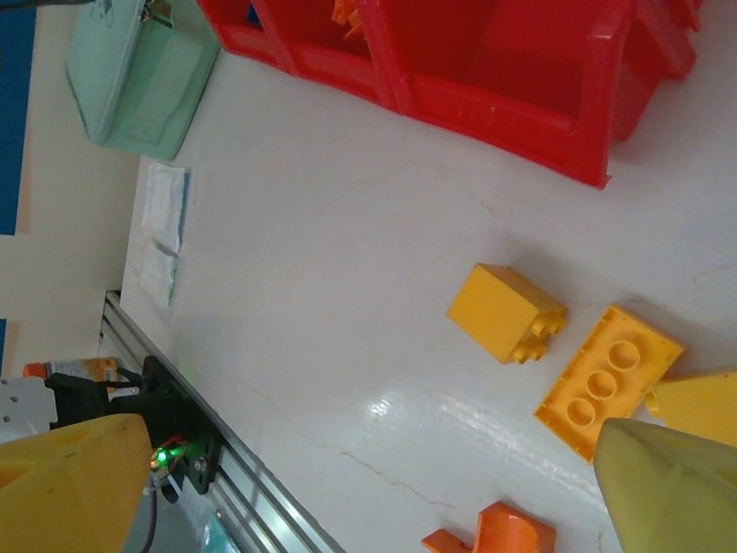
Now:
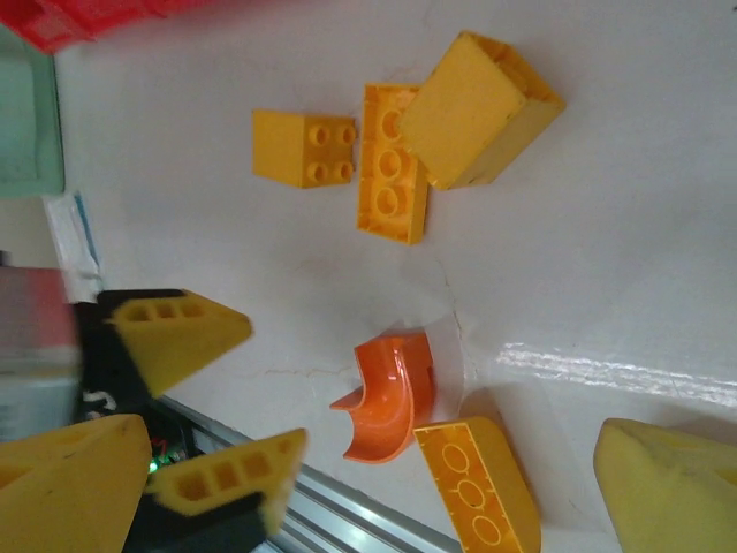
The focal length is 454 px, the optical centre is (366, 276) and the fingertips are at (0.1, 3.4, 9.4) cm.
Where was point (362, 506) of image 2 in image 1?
out of view
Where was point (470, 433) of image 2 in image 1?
out of view
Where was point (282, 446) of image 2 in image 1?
out of view
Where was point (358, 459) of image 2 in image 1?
out of view
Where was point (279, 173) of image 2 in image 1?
[480, 335]
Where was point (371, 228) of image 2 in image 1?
[549, 423]
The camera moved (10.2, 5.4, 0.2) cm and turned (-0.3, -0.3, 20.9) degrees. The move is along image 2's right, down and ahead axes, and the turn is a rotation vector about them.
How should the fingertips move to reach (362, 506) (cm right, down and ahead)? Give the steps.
Match in image 1: out of view, so can't triangulate
Estimated depth ≈ 27.9 cm
Right of the camera = (x - centre x) * depth / focal length = (362 - 366) * 27.9 / 454 = -0.2 cm
Down from the camera = (y - centre y) * depth / focal length = (506 - 276) * 27.9 / 454 = 14.1 cm
From the fingertips = (right, down, depth) - fingertips = (-0.2, 14.1, 27.9) - (0.1, 3.4, 9.4) = (-0.3, 10.7, 18.5) cm
Between the fingers? no
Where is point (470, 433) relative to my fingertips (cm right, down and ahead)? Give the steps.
Match in image 1: out of view, so can't triangulate
Estimated depth ≈ 17.9 cm
Right of the camera = (x - centre x) * depth / focal length = (470 - 366) * 17.9 / 454 = 4.1 cm
Down from the camera = (y - centre y) * depth / focal length = (433 - 276) * 17.9 / 454 = 6.2 cm
From the fingertips = (right, down, depth) - fingertips = (4.1, 6.2, 17.9) - (0.1, 3.4, 9.4) = (4.0, 2.8, 8.5) cm
Between the fingers? no
